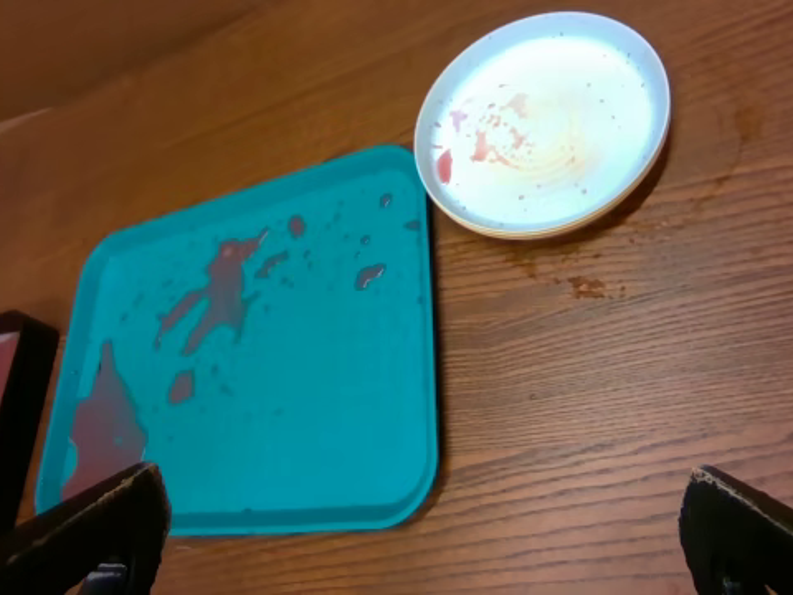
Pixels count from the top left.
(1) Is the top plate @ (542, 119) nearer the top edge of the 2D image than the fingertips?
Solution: Yes.
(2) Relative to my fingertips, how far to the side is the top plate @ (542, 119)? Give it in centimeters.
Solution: Roughly 8.9 centimeters to the right.
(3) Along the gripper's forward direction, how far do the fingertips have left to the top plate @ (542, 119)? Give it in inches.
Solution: About 13.9 inches.
